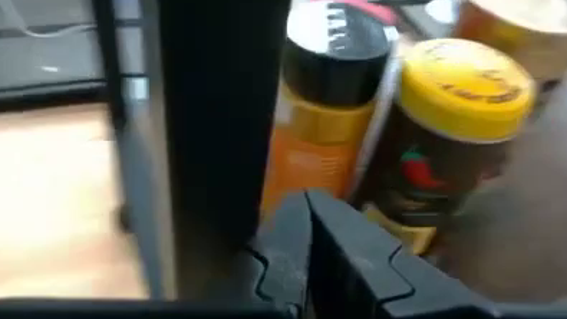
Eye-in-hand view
Query: Need depth of the lid at x=464, y=82 from the camera. I need it in inches. Digits only.
Result: 6.4
Query: i wonder if the lid at x=464, y=82 is wider than 0.9 inches
Result: yes
